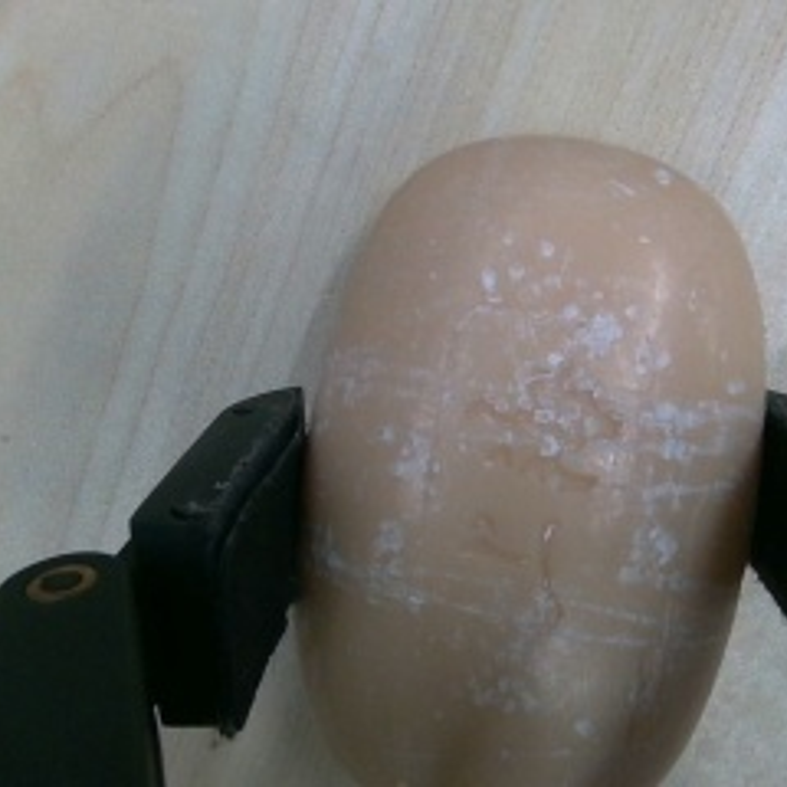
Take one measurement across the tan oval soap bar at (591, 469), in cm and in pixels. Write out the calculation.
True size ≈ 5.1 cm
Opposite edges: (309, 452), (751, 480)
Size in pixels = √((751 − 309)² + (480 − 452)²) = 443 px
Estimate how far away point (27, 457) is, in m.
0.112
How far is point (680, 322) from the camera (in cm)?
7.6
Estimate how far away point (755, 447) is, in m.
0.083
